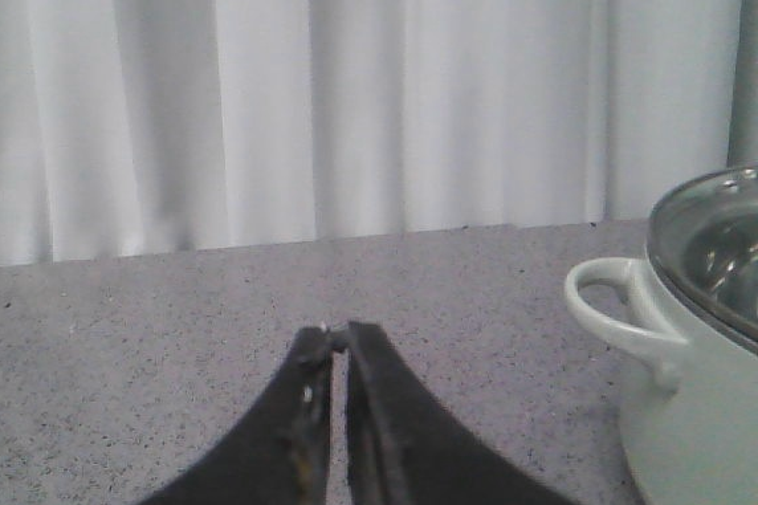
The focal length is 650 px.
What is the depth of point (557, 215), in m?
0.661
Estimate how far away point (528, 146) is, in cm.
63.3
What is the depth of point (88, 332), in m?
0.552
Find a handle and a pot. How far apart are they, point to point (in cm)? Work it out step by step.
Handle: pixel (659, 349), depth ≈ 26.4 cm
Pot: pixel (688, 336), depth ≈ 26.0 cm
Offset across the image ≈ 1.1 cm
Depth offset = 26.4 - 26.0 = 0.4 cm
Total distance = √(offset across the image² + depth offset²) = √(1.1² + 0.4²) = 1.2 cm
